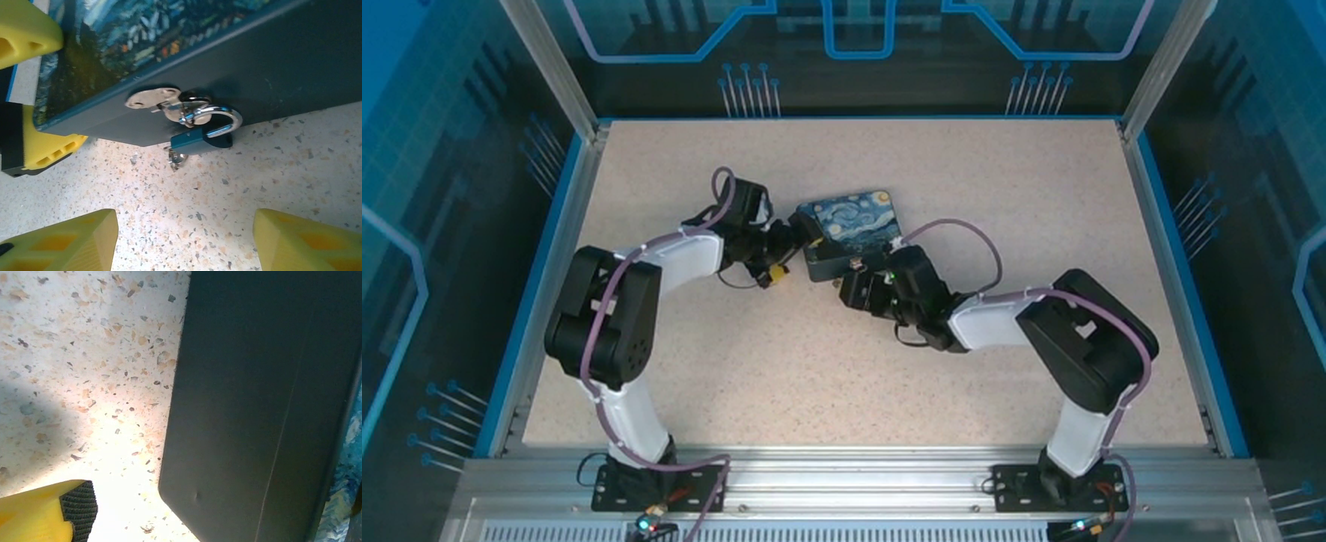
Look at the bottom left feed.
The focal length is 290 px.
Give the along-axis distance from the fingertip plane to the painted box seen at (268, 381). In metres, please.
Roughly 0.007 metres.
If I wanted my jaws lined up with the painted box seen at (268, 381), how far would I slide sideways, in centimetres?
Just about 1.1 centimetres to the right.
